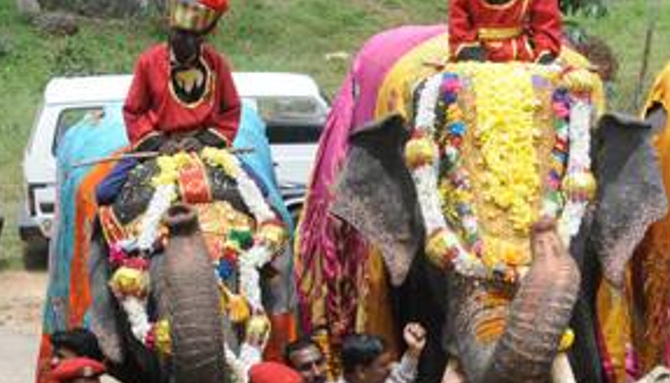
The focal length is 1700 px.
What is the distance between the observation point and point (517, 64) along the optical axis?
298 inches

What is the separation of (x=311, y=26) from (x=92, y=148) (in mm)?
16032

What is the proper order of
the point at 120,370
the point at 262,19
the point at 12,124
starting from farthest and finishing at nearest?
the point at 262,19
the point at 12,124
the point at 120,370

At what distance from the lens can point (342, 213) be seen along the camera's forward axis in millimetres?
7351

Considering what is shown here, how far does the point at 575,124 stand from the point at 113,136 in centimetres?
253

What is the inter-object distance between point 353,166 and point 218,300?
1.14 m

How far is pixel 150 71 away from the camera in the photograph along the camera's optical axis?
7662 mm

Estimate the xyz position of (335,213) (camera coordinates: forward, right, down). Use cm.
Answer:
(736, 0, 10)

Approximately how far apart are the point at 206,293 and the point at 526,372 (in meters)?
1.27

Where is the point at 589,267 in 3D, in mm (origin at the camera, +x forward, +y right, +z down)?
(7243, 1092, 325)

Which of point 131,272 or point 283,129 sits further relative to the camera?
point 283,129

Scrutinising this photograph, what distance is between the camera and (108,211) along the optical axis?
726 centimetres

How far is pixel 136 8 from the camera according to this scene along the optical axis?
978 inches

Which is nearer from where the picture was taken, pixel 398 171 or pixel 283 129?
pixel 398 171

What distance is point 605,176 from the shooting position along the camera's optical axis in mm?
7339

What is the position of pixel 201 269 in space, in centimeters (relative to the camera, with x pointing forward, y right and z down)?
(662, -51, 30)

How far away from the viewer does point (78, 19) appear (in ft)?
79.2

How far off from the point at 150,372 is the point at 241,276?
0.56 meters

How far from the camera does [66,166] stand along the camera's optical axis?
28.1 feet

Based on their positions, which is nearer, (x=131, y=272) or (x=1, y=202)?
(x=131, y=272)

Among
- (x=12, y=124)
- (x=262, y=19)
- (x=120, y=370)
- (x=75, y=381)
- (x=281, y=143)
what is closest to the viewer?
(x=75, y=381)

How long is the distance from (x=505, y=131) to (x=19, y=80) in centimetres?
1522

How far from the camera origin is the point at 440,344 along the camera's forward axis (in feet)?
24.2
